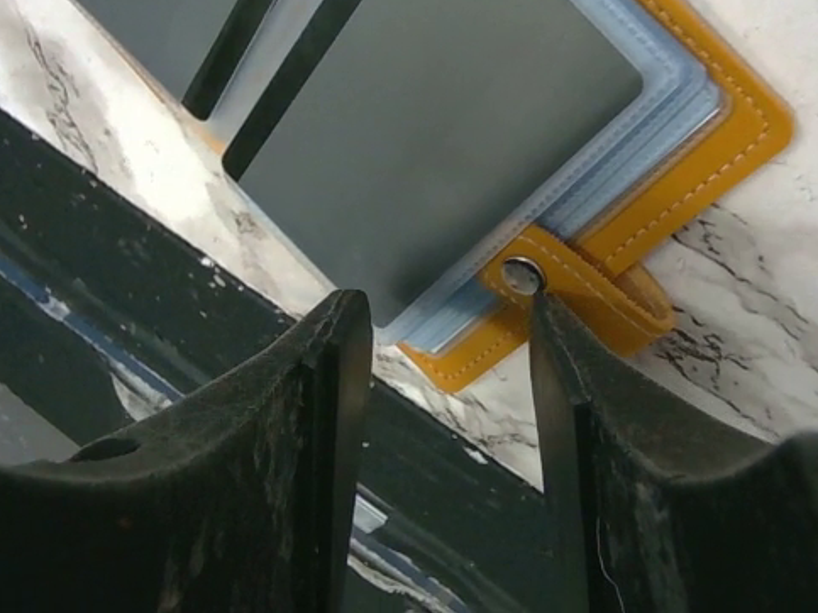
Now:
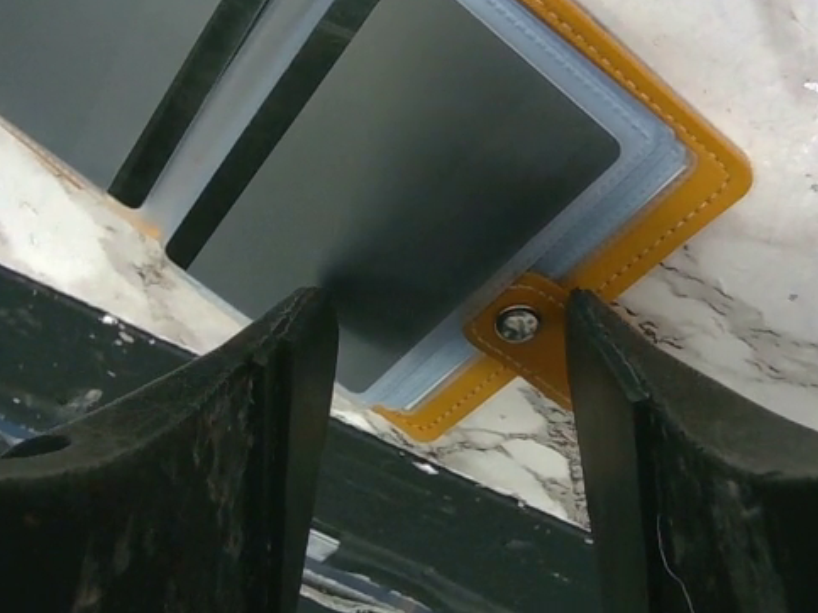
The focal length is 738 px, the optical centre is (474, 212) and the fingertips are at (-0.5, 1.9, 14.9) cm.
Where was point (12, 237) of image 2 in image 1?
[136, 173]
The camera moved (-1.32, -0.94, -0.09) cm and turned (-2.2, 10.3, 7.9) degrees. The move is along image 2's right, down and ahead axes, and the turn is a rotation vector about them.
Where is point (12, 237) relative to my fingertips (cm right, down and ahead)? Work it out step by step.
In image 1: (136, 173)
Lens distortion: small
Without the rotation = (136, 173) rotated by (2.2, -10.3, -7.9) degrees = (-46, 201)
Disparity in x = -46 - 12 = -58 px
Pixels from centre = -46 - 474 = -520 px
Depth = (focal length * move right - pixels from centre * move ahead) / disparity = (738 * (-1.32) - (-520) * (-0.09)) / (-58) = (-974.16 - 46.8) / (-58) = -1020.96 / (-58) = 17.6 cm
Right of the camera = (x - centre x) * depth / focal length = (12 - 474) * 17.6 / 738 = -11.0 cm
Down from the camera = (y - centre y) * depth / focal length = (237 - 212) * 17.6 / 738 = 0.6 cm
From the fingertips = (right, down, depth) - fingertips = (-11.0, 0.6, 17.6) - (-0.5, 1.9, 14.9) = (-10.5, -1.3, 2.7) cm
Is that point where the fingertips would close? no
